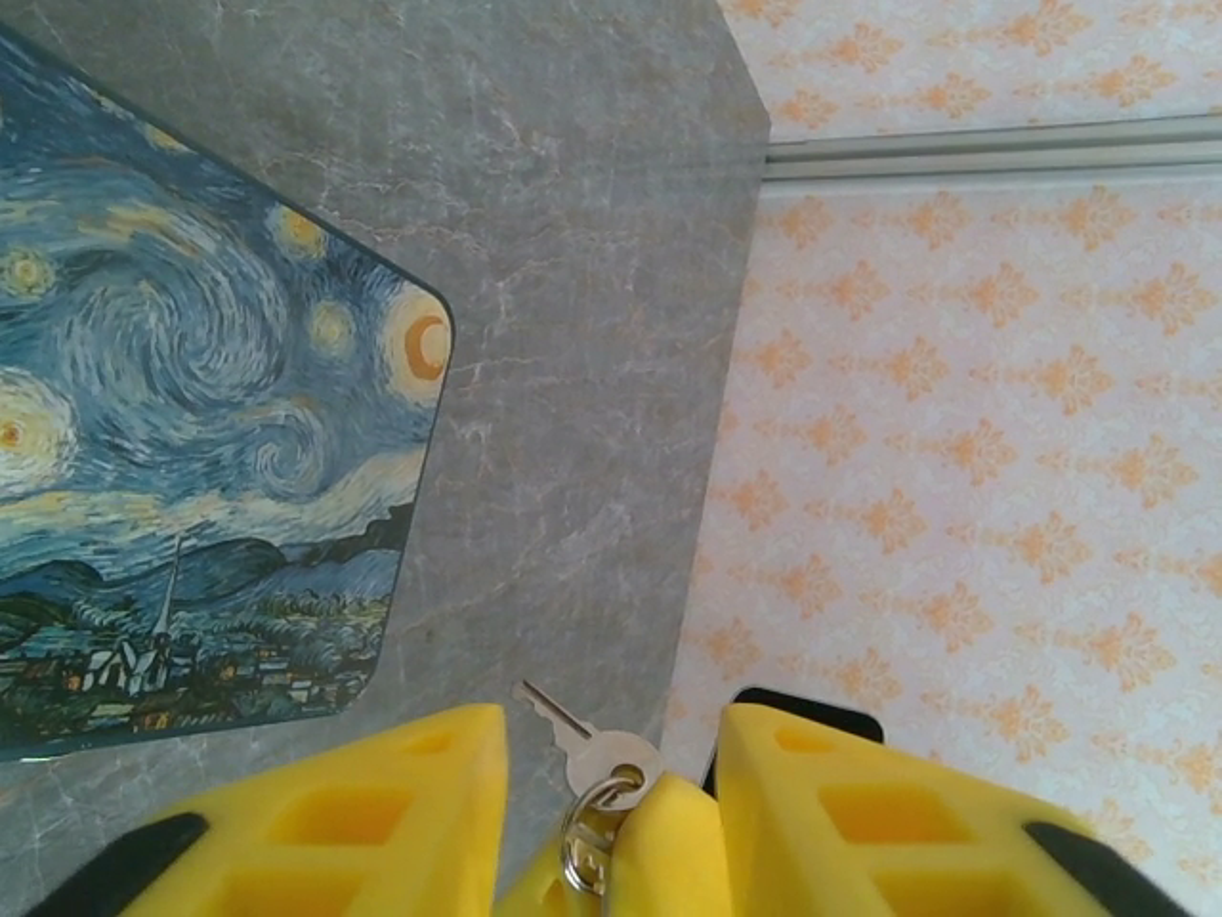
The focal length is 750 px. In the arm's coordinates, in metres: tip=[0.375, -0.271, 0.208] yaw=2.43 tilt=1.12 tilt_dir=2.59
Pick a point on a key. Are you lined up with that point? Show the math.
Key: at (634, 759)
Going straight down, the gripper lands at: (65, 565)
Error right in the picture: about 0.014 m
Error up in the picture: about -0.014 m
Picture right, in the arm's axes = (cos(yaw), sin(yaw)) = (cos(2.43), sin(2.43)) = (-0.757, 0.653)
Picture up, in the arm's axes = (-sin(yaw), cos(yaw)) = (-0.653, -0.757)
Move = error right * picture right + error up * picture up = 0.014 * (-0.757, 0.653) + (-0.014) * (-0.653, -0.757) = (-0.001, 0.020) m
Goal = tip + move = (0.375, -0.271) + (-0.001, 0.020) = (0.374, -0.251) m
Length of the move = sqrt((-0.001)^2 + 0.020^2) = 0.02002 m
Lined up (within 0.02 m)? 0.02002 >= 0.02, so no
